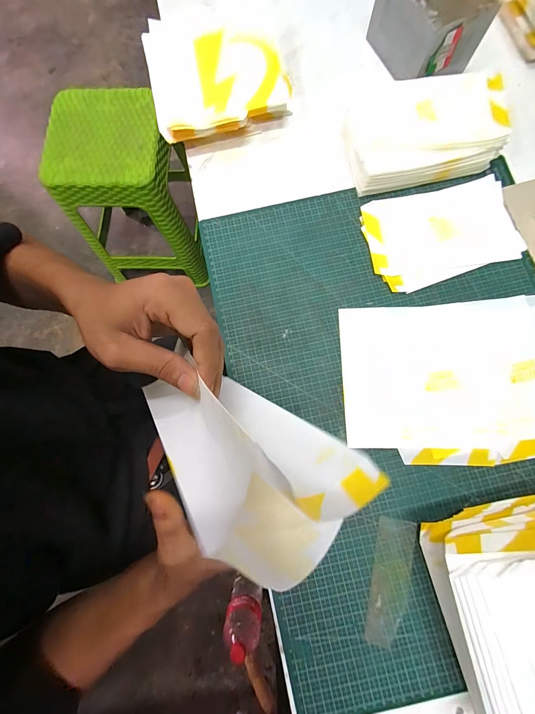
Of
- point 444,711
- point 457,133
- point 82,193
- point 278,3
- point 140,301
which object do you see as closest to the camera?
point 140,301

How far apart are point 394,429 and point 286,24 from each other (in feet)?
2.234

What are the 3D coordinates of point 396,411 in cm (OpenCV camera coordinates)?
(15.8, 6.6, 36.3)

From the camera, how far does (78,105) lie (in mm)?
735

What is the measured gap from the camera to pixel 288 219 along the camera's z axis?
41.1cm

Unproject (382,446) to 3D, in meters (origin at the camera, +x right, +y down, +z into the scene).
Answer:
(0.136, 0.105, 0.351)

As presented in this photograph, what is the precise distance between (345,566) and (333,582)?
0.022 metres

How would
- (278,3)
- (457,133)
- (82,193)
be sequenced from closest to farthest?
(457,133) → (278,3) → (82,193)

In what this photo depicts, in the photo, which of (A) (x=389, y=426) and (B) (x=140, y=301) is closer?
(B) (x=140, y=301)

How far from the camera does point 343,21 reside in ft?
1.625

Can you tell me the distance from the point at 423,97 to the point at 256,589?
1169mm

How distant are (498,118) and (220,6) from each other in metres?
0.509

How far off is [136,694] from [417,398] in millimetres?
1160

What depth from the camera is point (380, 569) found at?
0.329m

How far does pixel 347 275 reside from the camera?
1.291 feet

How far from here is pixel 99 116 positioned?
0.724 m

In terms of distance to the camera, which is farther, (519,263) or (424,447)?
(519,263)

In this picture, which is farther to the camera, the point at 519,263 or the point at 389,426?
the point at 519,263

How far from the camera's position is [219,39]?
0.419 meters

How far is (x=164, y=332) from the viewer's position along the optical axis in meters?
0.238

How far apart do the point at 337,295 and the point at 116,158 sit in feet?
2.232

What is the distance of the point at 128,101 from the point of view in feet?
2.358

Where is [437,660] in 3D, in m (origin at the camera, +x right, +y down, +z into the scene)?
(0.178, 0.318, 0.316)
